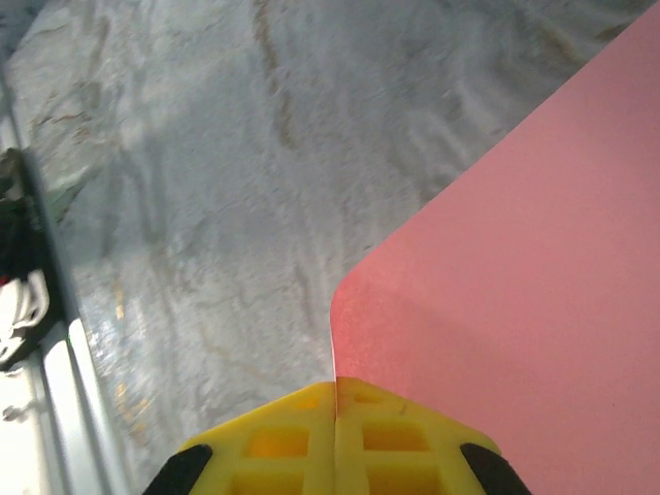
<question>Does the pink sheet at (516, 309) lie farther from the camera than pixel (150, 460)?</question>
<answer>Nope.</answer>
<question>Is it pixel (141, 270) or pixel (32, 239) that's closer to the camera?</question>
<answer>Looking at pixel (141, 270) and pixel (32, 239), the camera sits closer to pixel (141, 270).</answer>
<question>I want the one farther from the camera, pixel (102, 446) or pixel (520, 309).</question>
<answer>Of pixel (102, 446) and pixel (520, 309), the one with the larger depth is pixel (102, 446).</answer>
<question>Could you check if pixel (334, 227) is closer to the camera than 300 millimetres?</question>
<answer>Yep.</answer>
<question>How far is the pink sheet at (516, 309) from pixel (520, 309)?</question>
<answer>The vector from the pink sheet at (516, 309) to pixel (520, 309) has a length of 1 millimetre.</answer>
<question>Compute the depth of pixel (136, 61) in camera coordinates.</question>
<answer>The range from the camera to pixel (136, 61) is 296 millimetres.</answer>
